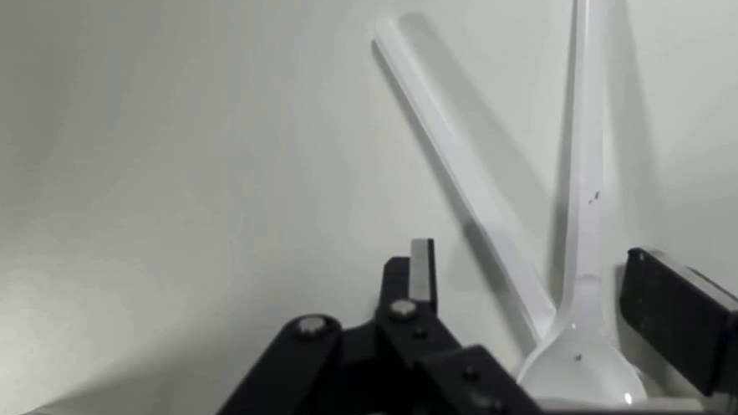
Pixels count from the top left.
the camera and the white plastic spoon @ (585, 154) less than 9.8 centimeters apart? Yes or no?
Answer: No
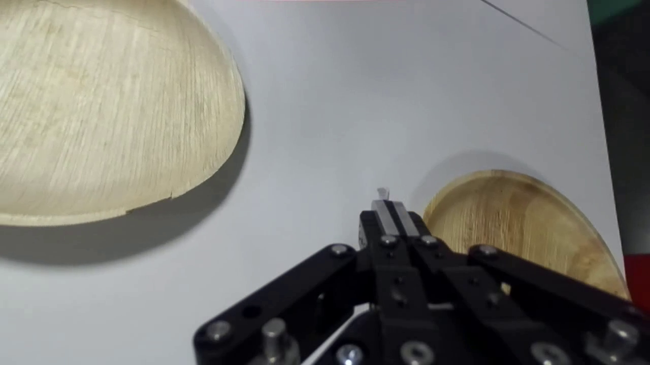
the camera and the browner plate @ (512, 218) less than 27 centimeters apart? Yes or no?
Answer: No
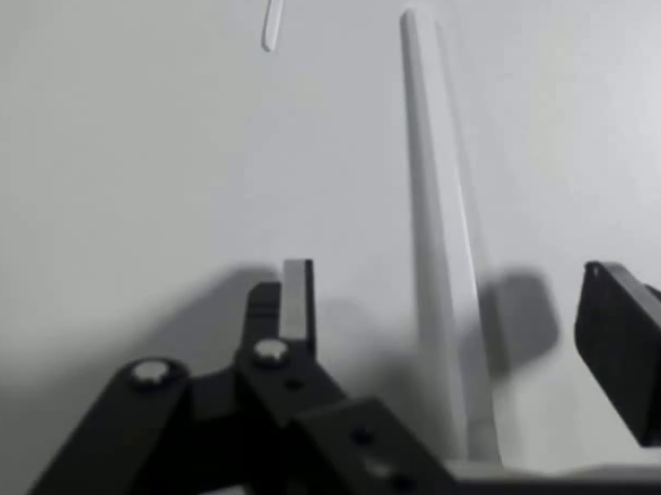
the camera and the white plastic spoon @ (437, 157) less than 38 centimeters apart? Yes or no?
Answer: Yes
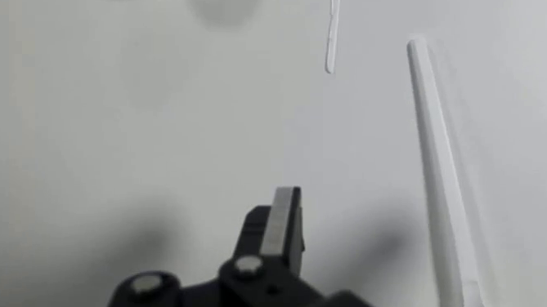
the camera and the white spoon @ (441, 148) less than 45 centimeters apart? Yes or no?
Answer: Yes
